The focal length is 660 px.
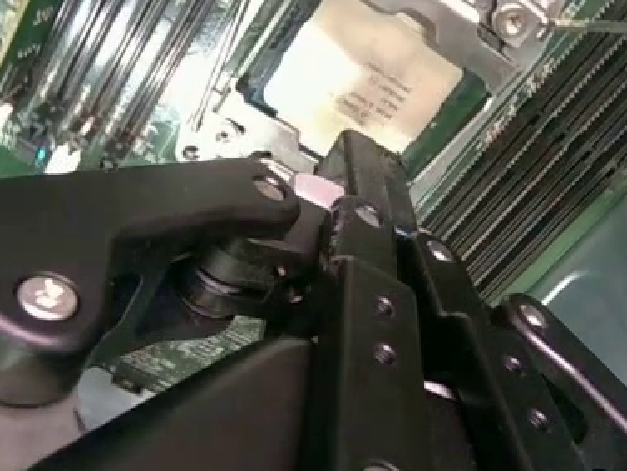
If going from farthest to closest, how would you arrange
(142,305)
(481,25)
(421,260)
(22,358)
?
1. (481,25)
2. (421,260)
3. (142,305)
4. (22,358)

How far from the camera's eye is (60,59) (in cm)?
17.7

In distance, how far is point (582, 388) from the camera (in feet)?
0.348

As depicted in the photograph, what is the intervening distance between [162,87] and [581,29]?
0.382ft

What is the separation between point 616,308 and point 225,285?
13.3 centimetres

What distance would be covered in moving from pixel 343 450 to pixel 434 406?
2.9 centimetres

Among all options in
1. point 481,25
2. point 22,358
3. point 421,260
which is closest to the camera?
point 22,358

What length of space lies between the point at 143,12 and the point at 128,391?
5.63 inches

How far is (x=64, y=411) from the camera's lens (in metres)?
0.072

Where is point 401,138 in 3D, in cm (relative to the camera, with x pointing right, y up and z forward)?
(2.5, 2.8, 18.6)

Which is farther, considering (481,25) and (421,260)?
(481,25)

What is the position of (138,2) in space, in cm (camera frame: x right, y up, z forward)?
(-4.6, 6.2, 17.1)

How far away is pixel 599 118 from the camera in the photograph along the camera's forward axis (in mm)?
189

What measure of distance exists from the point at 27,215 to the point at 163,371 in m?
0.176

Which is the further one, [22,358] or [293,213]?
[293,213]

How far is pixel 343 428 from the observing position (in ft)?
0.225

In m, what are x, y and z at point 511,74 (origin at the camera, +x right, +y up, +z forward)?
(0.051, 0.042, 0.169)

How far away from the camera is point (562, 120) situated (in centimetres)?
18.9

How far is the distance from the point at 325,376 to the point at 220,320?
1.36 inches

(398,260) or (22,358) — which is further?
(398,260)

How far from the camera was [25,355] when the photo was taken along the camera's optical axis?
0.214 feet

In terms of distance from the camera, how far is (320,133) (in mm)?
186

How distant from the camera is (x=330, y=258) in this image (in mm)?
103
